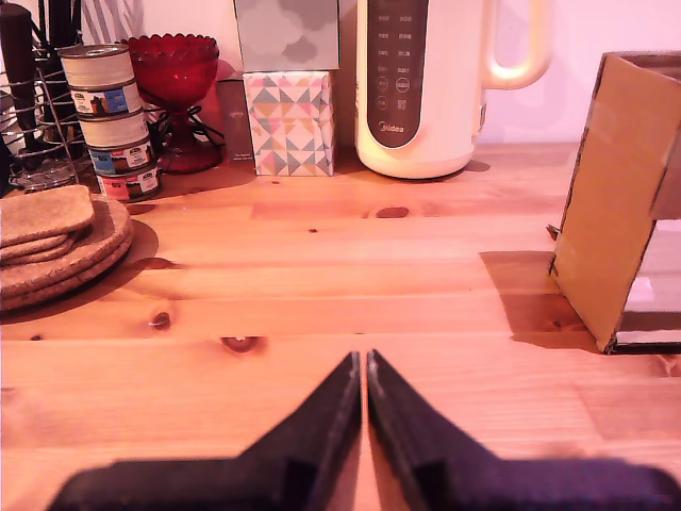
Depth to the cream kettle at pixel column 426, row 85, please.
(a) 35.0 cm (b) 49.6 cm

(b) 49.6 cm

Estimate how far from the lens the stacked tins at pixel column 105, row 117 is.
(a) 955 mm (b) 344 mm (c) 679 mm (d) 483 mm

(d) 483 mm

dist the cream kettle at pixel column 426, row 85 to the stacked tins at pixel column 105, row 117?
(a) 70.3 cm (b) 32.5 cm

(b) 32.5 cm

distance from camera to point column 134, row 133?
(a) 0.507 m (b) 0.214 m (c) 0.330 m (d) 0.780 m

(a) 0.507 m

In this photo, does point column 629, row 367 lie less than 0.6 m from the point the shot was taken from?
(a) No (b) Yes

(b) Yes

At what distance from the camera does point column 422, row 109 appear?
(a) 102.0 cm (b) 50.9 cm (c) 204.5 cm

(b) 50.9 cm

